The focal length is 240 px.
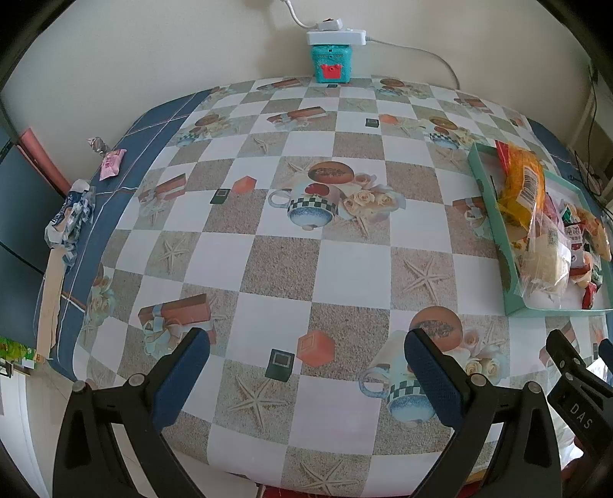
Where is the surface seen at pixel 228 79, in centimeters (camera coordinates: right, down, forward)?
(-19.7, -47.5, 44.7)

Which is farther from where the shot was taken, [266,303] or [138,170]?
[138,170]

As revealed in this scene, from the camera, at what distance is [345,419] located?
0.152 metres

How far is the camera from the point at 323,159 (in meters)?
0.275

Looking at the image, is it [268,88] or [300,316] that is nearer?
[300,316]

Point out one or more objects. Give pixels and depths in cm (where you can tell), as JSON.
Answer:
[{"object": "pink wrapped snack", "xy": [112, 164]}, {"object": "clear-wrapped candy", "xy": [97, 144]}, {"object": "table", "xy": [290, 268], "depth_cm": 21.5}]

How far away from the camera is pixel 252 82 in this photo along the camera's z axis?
43.3 cm

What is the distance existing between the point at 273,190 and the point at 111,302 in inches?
9.91

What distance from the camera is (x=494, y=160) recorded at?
9.39 inches

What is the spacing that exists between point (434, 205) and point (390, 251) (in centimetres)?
8.4

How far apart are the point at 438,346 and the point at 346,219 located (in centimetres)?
15.0

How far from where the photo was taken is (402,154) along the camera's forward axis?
267 mm

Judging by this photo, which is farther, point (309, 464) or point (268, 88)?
point (268, 88)

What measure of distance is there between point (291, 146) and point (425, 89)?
0.359m

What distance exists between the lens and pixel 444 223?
218mm

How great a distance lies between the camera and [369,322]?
0.610 feet

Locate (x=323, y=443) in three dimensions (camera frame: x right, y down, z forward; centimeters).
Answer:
(1.5, 14.1, 14.5)

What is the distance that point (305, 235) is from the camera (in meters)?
0.230
